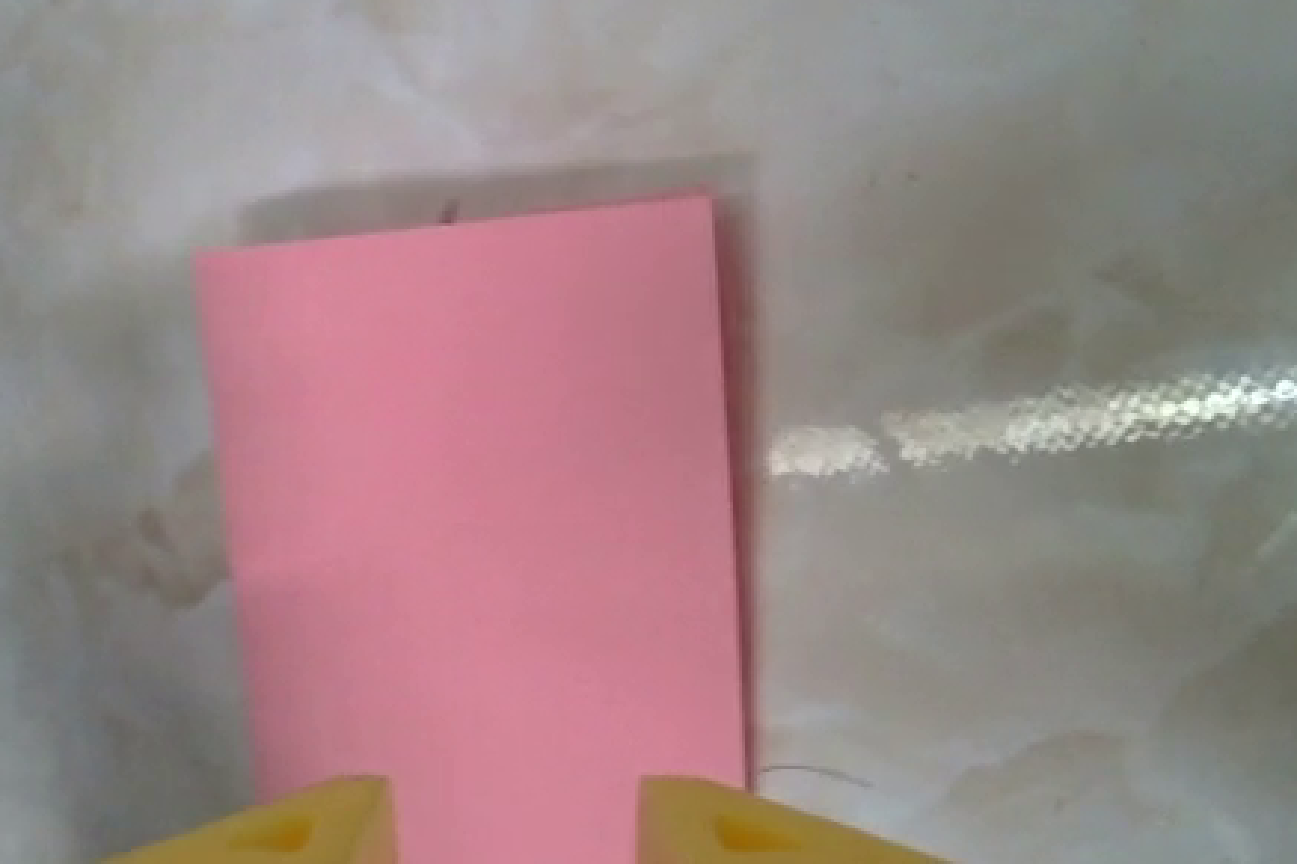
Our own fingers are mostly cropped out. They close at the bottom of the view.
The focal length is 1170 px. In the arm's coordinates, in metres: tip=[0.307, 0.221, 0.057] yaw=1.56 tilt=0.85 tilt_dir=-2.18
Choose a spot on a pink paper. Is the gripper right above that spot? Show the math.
Pink paper: pixel (473, 420)
Spot straight below the gripper: (826, 699)
Offset right in the picture ≈ -0.053 m
Offset up in the picture ≈ 0.029 m
Picture right, in the arm's axes = (cos(yaw), sin(yaw)) = (cos(1.56), sin(1.56)) = (0.011, 1.000)
Picture up, in the arm's axes = (-sin(yaw), cos(yaw)) = (-1.000, 0.011)
Move = offset right × picture right + offset up × picture up = -0.053 × (0.011, 1.000) + 0.029 × (-1.000, 0.011) = (-0.030, -0.053) m
New position = tip + move = (0.307, 0.221) + (-0.030, -0.053) = (0.277, 0.168) m
Distance to move = √((-0.030)² + (-0.053)²) = 0.061 m
Lined up (within 0.02 m)? 0.061 ≥ 0.02, so no
